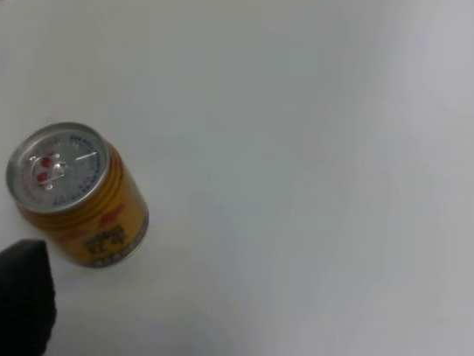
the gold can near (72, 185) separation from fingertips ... 7.9 inches
